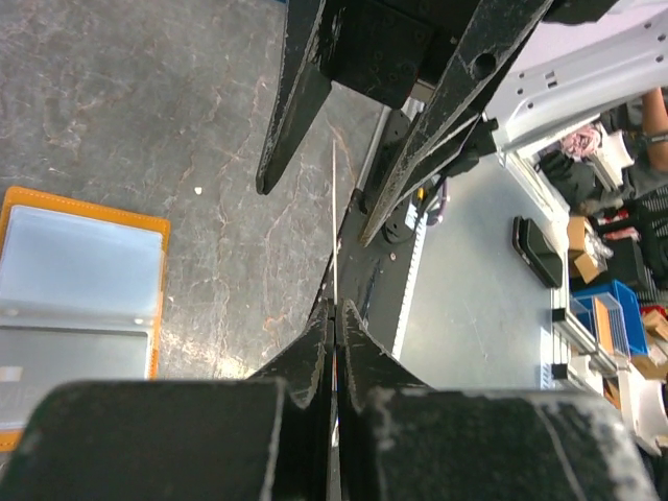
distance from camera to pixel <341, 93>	53.0 centimetres.
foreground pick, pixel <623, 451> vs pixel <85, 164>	Pixel <623, 451>.
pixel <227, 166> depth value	38.4 centimetres.
